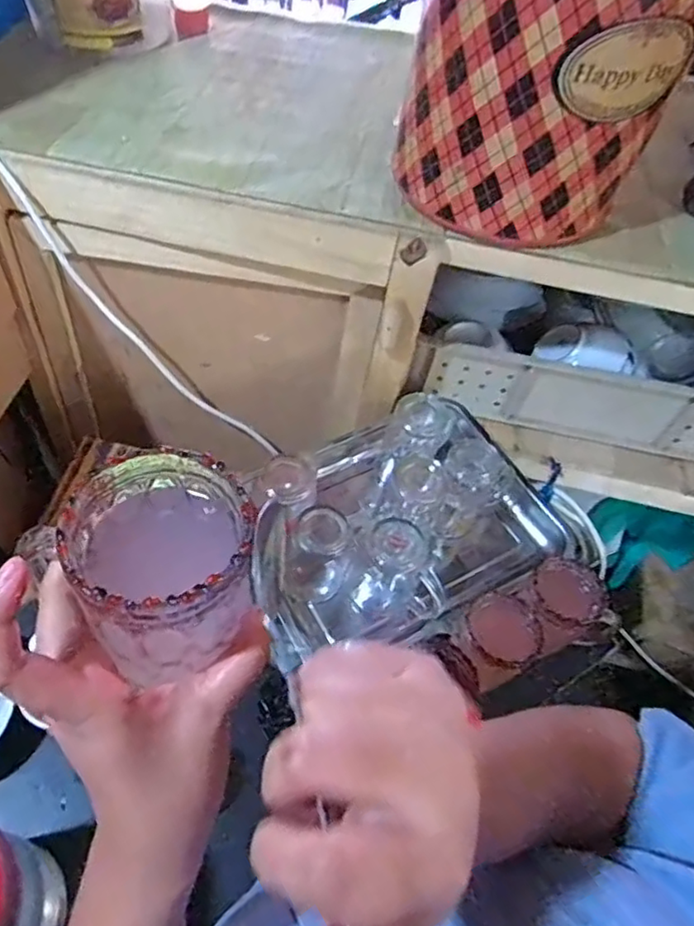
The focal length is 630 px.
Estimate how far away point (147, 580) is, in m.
0.233
